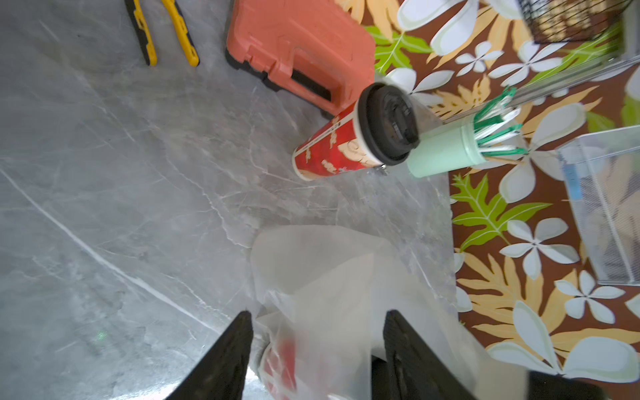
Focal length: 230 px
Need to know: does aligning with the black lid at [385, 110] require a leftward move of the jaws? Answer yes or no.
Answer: no
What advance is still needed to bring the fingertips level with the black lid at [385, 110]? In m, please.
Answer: 0.182 metres
